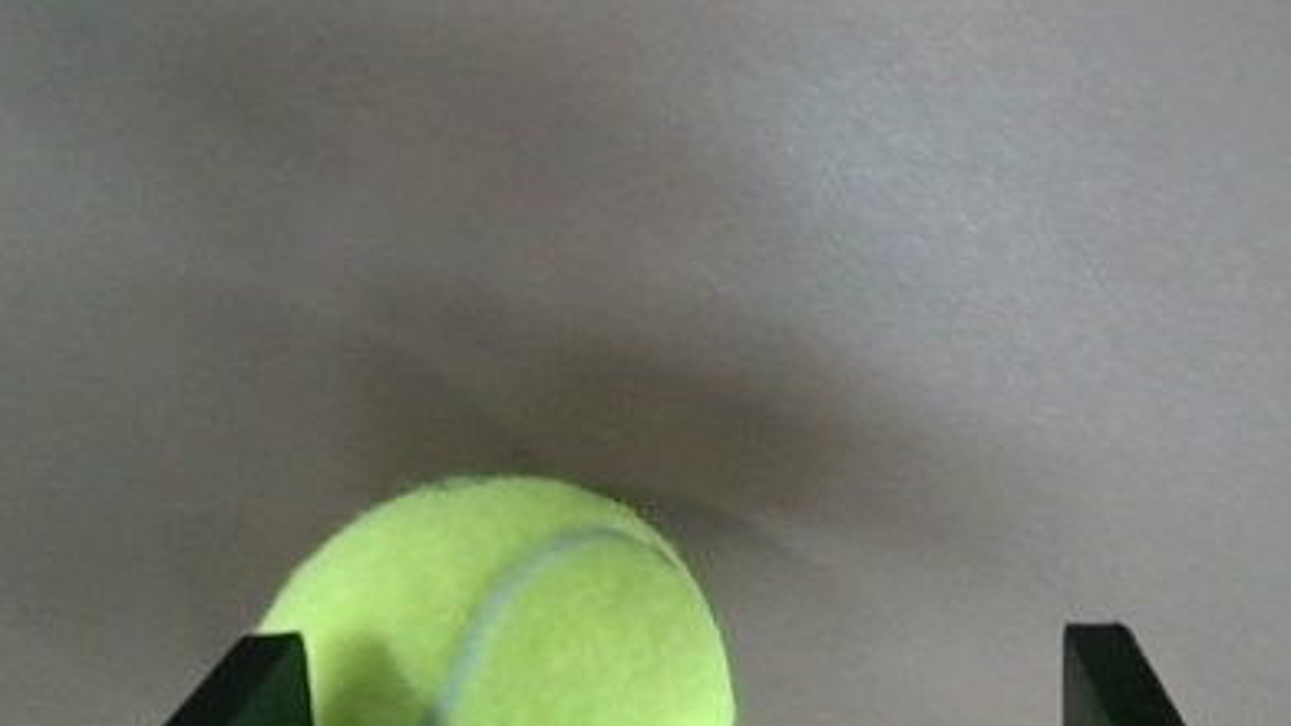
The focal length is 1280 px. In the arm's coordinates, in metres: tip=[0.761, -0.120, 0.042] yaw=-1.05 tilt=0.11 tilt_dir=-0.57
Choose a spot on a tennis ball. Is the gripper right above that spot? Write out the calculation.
Tennis ball: at (513, 645)
Where the gripper would land: (690, 650)
Error right in the image ≈ -0.021 m
Error up in the image ≈ 0.005 m
Image right, in the arm's axes = (cos(yaw), sin(yaw)) = (cos(-1.05), sin(-1.05)) = (0.498, -0.867)
Image up, in the arm's axes = (-sin(yaw), cos(yaw)) = (0.867, 0.498)
Move = error right × image right + error up × image up = -0.021 × (0.498, -0.867) + 0.005 × (0.867, 0.498) = (-0.006, 0.021) m
Goal = tip + move = (0.761, -0.120) + (-0.006, 0.021) = (0.755, -0.099) m
Distance to move = √((-0.006)² + 0.021²) = 0.022 m
Lined up (within 0.02 m)? 0.022 ≥ 0.02, so no
